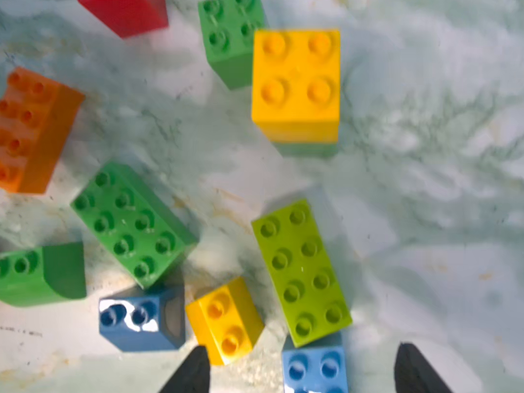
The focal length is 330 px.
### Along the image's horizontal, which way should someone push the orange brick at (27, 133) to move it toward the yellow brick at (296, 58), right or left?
right

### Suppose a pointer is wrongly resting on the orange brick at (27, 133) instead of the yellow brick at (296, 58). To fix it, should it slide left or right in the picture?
right

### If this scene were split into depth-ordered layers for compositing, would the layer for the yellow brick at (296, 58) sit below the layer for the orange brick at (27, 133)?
no

